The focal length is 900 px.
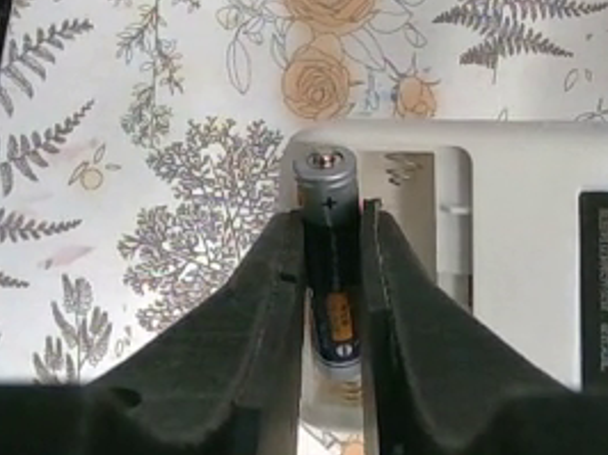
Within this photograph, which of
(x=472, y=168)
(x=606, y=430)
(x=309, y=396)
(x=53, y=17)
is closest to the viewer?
(x=606, y=430)

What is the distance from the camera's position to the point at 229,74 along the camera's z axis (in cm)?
33.5

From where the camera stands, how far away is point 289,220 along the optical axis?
0.14 metres

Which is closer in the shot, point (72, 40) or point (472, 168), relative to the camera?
point (472, 168)

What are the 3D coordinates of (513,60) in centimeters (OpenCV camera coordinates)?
(8.5, -6.7, 35.6)

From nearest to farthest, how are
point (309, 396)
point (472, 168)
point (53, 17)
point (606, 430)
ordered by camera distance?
point (606, 430) < point (472, 168) < point (309, 396) < point (53, 17)

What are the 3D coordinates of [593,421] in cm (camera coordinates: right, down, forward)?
(1.1, 0.7, 3.4)

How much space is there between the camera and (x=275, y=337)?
97mm

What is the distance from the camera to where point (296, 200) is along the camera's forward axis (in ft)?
0.50

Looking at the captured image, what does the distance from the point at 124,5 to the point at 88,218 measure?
0.258 ft

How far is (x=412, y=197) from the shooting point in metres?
0.14

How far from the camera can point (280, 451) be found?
3.97 inches

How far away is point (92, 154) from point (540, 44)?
182mm

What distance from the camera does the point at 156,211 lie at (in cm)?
33.3

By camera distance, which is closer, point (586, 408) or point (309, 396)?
point (586, 408)

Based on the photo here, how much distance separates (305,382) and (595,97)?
25.1cm

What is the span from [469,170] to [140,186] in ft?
0.70

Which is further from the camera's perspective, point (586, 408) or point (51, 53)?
point (51, 53)

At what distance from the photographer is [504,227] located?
5.38 inches

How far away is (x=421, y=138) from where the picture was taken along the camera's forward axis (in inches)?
5.47

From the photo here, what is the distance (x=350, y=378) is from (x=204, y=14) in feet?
0.69

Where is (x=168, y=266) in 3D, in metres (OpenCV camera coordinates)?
(-0.049, 0.013, 0.334)

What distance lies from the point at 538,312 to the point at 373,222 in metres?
0.03
